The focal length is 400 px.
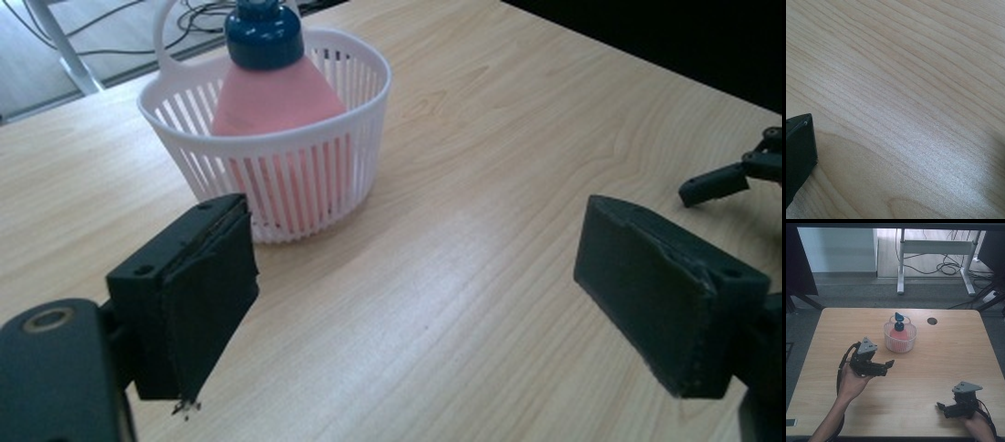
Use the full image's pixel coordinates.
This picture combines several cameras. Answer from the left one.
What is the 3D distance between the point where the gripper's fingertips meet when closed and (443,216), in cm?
18.4

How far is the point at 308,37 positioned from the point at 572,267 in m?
0.236

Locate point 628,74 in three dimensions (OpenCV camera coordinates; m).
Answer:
(0.254, -0.158, 0.426)

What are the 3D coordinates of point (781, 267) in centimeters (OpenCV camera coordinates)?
(27.0, 3.2, 27.5)

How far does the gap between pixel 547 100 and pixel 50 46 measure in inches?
75.79

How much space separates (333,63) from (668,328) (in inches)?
10.32

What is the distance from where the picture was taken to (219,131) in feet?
0.737

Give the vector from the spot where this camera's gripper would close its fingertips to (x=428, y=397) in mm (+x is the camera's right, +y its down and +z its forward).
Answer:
(10, 93, 103)

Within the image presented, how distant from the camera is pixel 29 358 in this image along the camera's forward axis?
2.17 inches

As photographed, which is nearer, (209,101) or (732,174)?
(209,101)

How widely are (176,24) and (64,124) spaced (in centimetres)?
163.8

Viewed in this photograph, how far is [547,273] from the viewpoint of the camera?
266 mm

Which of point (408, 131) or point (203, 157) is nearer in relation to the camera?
point (203, 157)

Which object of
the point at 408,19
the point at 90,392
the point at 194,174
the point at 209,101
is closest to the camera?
the point at 90,392

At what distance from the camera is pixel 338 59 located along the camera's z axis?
27.8 centimetres

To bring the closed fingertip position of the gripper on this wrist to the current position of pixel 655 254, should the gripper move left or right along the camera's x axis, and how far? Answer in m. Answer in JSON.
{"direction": "right", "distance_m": 0.040}

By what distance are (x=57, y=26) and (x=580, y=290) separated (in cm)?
172.8

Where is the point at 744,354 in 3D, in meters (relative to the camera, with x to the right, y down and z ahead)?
(0.058, 0.022, 0.065)

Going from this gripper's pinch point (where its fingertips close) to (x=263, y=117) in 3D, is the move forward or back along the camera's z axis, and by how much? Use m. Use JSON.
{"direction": "forward", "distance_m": 0.095}

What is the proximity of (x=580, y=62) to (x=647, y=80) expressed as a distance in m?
0.070

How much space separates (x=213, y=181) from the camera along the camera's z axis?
0.220 meters

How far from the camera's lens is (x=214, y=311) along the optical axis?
0.080 m

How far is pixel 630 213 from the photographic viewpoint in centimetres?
8.8

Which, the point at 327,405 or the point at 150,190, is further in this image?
the point at 150,190

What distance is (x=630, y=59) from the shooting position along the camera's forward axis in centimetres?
44.6

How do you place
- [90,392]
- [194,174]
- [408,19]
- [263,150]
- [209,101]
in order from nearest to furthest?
1. [90,392]
2. [263,150]
3. [194,174]
4. [209,101]
5. [408,19]

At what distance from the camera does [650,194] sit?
318 mm
